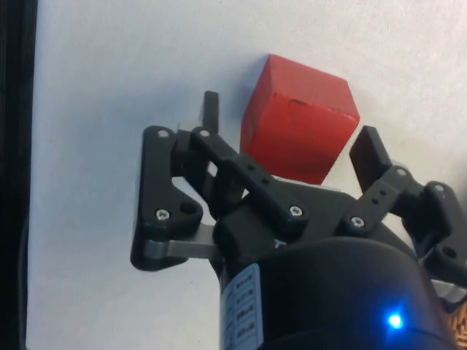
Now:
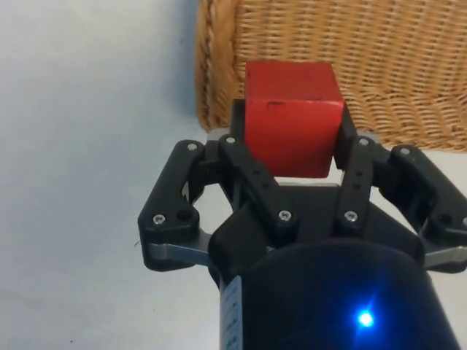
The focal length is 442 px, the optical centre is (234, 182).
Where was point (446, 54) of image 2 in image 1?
out of view
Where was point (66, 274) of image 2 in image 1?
out of view
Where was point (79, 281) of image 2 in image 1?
out of view
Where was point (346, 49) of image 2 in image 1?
out of view
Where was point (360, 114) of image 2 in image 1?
out of view
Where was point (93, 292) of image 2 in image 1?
out of view
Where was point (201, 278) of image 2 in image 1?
out of view
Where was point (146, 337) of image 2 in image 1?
out of view
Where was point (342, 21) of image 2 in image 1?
out of view
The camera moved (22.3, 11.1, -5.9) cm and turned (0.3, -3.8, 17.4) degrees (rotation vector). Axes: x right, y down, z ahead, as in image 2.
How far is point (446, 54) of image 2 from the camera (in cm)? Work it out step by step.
Same point in image 1: out of view, so can't triangulate
Depth ≈ 41.1 cm
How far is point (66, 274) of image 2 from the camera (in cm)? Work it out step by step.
Same point in image 1: out of view, so can't triangulate
Depth ≈ 54.4 cm
